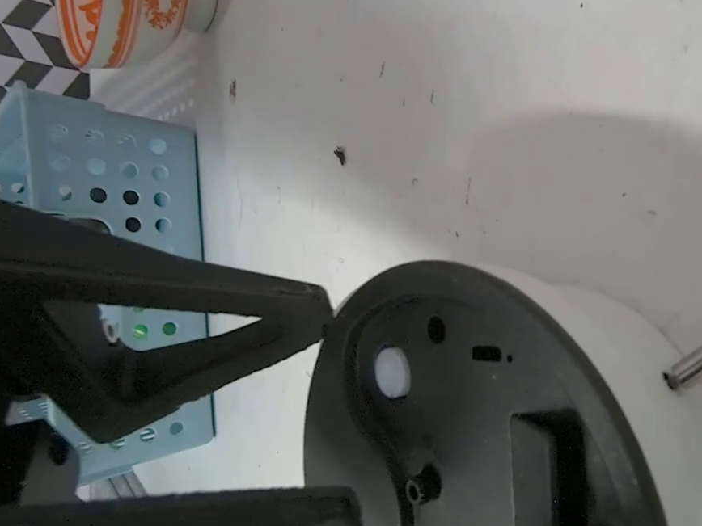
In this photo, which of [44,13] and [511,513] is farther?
[44,13]

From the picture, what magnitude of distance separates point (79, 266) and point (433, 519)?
97mm

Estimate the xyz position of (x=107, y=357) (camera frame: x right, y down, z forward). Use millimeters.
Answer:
(-61, 24, 163)

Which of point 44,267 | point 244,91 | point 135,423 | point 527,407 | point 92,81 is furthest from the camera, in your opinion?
point 92,81

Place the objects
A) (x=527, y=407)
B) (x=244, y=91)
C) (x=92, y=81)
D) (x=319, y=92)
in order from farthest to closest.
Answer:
(x=92, y=81) > (x=244, y=91) > (x=319, y=92) > (x=527, y=407)

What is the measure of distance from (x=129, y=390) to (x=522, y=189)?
121 millimetres

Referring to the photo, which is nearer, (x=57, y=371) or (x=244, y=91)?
(x=57, y=371)

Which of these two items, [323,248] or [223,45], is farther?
[223,45]

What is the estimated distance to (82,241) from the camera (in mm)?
148

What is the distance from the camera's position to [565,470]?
0.288 ft

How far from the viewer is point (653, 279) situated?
0.121 meters

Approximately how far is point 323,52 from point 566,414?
0.189 m

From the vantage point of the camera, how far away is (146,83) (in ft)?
1.374

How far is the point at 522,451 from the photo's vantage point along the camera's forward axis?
92mm

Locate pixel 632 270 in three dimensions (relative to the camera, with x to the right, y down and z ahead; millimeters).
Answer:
(71, 2, 125)

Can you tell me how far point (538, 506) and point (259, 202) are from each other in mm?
222

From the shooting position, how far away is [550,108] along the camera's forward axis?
146 mm

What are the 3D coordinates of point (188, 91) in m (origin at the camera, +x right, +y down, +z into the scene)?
(-0.089, -0.093, 0.357)

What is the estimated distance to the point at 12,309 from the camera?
0.145m

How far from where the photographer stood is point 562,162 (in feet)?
0.466

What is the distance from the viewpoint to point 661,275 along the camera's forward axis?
0.390 feet

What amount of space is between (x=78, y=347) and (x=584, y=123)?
0.462 feet

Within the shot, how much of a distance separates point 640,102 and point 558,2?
3.8 centimetres
